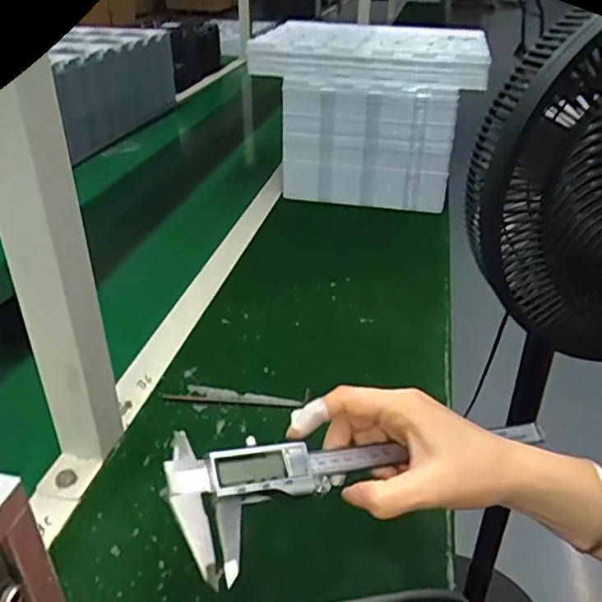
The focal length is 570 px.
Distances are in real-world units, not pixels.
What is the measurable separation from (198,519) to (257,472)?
4.1 centimetres

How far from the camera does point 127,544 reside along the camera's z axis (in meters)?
0.432

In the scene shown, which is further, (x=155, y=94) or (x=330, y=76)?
(x=155, y=94)

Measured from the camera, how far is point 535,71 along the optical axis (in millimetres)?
427

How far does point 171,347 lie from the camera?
635 millimetres

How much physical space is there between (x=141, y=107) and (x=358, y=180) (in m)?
0.745

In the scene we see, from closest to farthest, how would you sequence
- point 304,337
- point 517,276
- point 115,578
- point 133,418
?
point 115,578 → point 517,276 → point 133,418 → point 304,337

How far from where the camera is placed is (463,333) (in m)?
0.660

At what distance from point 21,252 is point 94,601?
0.246 m

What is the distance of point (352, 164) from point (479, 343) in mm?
421

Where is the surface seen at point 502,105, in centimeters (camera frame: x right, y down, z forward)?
(16.2, -15.7, 45.9)

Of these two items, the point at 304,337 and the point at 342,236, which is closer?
the point at 304,337

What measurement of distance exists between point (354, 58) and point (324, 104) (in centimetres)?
8.2

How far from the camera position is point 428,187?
938mm

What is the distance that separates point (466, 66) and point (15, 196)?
2.260ft

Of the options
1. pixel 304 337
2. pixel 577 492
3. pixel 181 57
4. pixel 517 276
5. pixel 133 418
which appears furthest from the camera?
pixel 181 57

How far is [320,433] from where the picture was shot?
0.358m

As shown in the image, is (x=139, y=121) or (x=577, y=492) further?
(x=139, y=121)

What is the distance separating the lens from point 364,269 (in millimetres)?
956

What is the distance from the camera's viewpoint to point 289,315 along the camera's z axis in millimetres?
694

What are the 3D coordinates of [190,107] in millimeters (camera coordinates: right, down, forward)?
(-354, -619, 1826)

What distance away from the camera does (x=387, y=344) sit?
0.648 m

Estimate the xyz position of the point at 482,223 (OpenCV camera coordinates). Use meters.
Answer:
(0.149, -0.064, 0.470)
